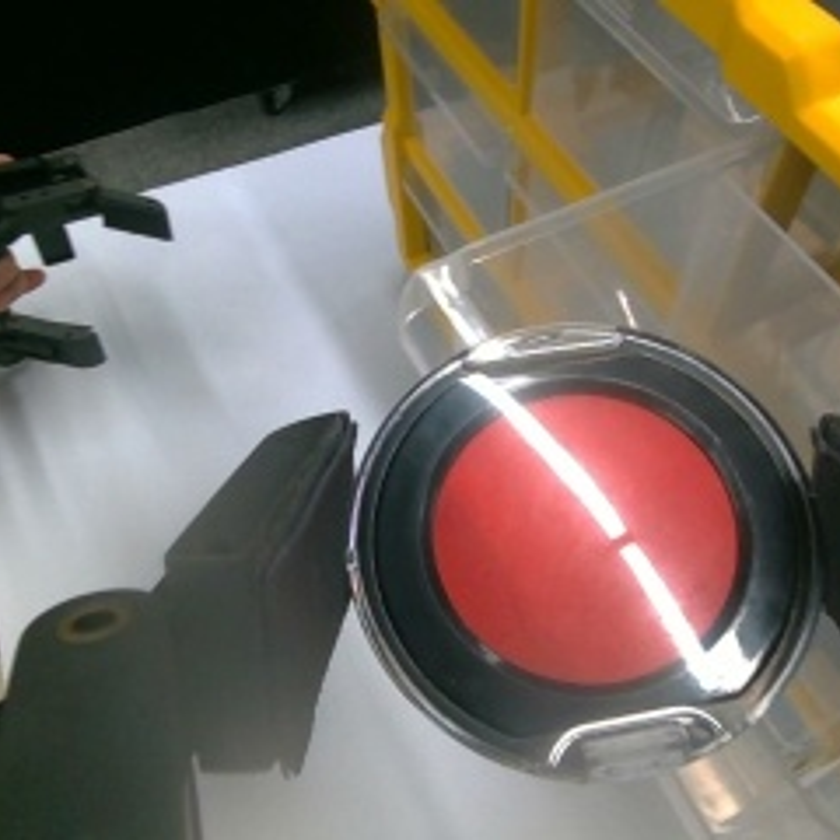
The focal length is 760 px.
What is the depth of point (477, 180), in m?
0.37
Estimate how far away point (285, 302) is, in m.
0.51
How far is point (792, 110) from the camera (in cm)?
15.9
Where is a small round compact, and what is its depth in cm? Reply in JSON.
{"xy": [582, 551], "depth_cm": 9.6}
